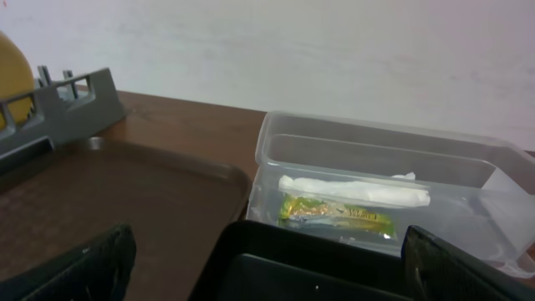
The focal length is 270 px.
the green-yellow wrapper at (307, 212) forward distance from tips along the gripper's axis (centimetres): 19
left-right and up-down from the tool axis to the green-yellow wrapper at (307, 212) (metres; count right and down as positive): (0.05, 0.13)
